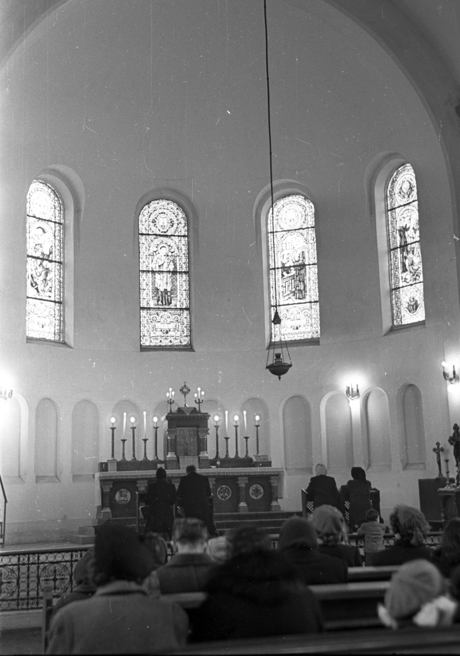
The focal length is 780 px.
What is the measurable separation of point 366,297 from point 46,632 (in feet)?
43.0

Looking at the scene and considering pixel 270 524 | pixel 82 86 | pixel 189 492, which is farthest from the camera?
pixel 82 86

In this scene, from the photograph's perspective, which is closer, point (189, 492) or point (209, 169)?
point (189, 492)

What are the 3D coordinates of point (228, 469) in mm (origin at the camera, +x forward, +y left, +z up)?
(14227, 30, -2586)

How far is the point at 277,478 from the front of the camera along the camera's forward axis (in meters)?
14.4

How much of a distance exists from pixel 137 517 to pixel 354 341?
6.32 m

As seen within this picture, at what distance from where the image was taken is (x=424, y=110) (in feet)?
48.7

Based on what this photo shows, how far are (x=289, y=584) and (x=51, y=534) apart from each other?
12964mm

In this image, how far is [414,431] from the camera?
1560cm

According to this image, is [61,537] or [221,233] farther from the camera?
[221,233]

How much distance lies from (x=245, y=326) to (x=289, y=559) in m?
14.4

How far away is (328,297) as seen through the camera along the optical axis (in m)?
17.2

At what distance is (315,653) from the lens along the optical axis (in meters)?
1.92

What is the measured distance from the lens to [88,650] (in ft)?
8.30

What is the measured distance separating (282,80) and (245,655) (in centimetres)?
1596

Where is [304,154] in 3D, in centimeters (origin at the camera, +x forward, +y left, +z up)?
(1731, -165, 386)

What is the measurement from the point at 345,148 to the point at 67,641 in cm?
1553

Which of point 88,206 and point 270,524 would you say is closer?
point 270,524

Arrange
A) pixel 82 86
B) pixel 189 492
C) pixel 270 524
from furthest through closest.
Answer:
pixel 82 86
pixel 270 524
pixel 189 492

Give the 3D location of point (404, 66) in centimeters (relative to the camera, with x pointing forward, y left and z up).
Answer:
(1458, -328, 491)

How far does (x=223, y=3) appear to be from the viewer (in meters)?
15.7

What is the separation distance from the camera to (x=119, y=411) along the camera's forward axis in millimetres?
16656

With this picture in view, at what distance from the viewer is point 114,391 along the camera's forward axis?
54.5 feet
